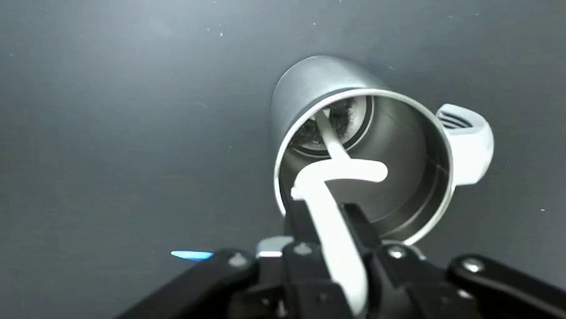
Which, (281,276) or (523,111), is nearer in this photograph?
(281,276)

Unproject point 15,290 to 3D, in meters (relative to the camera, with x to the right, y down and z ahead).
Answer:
(-0.308, 0.150, 0.497)

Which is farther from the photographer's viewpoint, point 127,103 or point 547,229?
point 547,229

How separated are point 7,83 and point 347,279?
1.443 ft

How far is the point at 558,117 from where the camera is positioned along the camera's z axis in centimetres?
45.0

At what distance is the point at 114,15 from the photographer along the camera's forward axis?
423 mm

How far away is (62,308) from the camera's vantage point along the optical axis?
50.3cm

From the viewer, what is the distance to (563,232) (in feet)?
1.570

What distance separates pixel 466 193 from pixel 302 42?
0.717ft

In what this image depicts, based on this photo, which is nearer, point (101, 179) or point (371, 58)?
point (371, 58)

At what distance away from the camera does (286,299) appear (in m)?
0.113

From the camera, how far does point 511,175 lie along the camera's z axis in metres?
0.464

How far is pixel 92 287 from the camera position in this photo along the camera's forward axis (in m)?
0.496

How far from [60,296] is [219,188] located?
0.230 m

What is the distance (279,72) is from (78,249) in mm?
289

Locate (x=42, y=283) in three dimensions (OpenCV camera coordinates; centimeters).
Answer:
(-27.4, 14.1, 49.5)

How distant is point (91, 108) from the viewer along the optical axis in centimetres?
44.5

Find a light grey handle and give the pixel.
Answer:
[470, 145]
